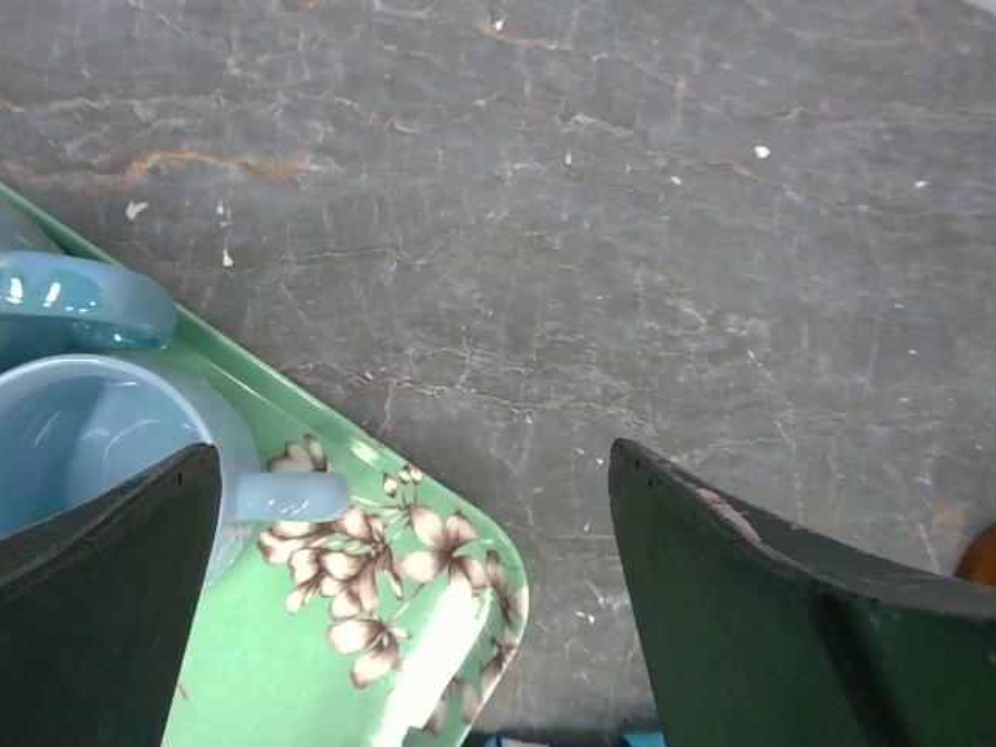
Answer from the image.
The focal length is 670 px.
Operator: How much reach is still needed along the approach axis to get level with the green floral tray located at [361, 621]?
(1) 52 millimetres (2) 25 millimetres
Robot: (2)
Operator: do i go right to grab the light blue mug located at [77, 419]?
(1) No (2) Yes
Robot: (1)
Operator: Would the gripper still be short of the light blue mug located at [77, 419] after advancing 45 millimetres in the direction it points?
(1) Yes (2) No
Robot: (1)
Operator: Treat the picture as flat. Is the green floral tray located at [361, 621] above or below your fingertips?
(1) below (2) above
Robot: (1)
